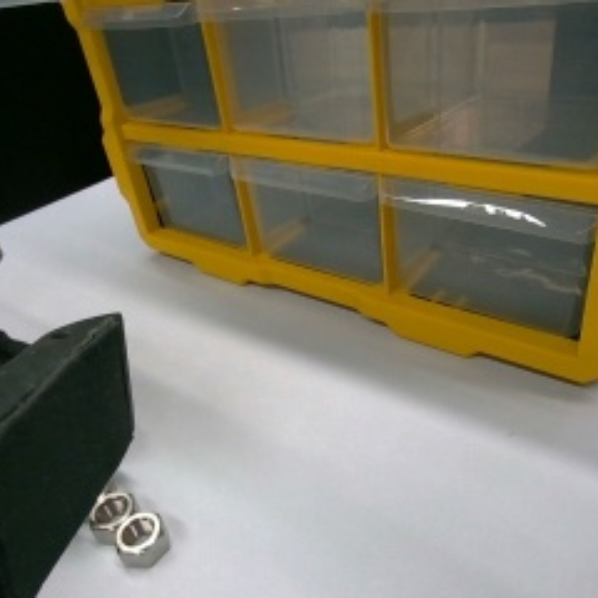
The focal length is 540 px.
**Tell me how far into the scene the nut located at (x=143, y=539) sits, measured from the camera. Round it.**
24cm

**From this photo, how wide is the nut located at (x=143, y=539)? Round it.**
2cm

